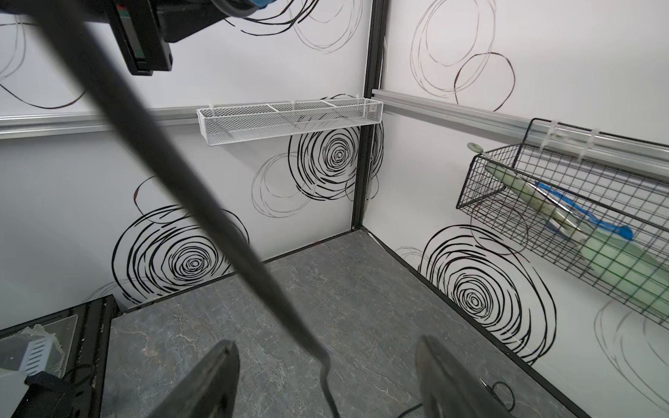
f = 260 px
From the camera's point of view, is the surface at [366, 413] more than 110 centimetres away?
No.
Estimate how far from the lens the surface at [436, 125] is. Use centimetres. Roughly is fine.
63
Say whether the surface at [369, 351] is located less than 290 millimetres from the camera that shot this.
No.
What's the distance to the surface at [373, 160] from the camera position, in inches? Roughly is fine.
34
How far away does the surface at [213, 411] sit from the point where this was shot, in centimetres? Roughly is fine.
8
